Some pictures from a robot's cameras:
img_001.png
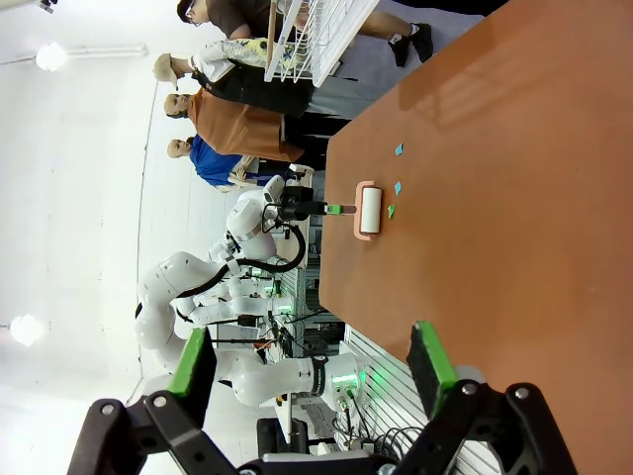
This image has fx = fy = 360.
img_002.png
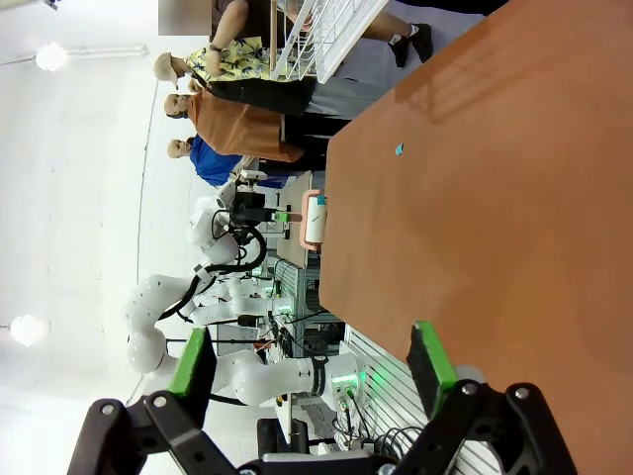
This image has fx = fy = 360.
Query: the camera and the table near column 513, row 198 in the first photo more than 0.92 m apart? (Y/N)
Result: N
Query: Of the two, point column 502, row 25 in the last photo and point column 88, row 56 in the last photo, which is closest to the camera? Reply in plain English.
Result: Comparing point column 502, row 25 in the last photo with point column 88, row 56 in the last photo, the nearer to the camera is point column 502, row 25 in the last photo.
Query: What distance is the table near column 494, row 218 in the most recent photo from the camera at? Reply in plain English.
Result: The z-distance from the camera to the table near column 494, row 218 in the most recent photo is 0.48 m.
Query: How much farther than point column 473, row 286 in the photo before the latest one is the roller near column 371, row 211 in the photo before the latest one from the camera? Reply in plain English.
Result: Depth-wise, the roller near column 371, row 211 in the photo before the latest one exceeds point column 473, row 286 in the photo before the latest one by 0.32 m.
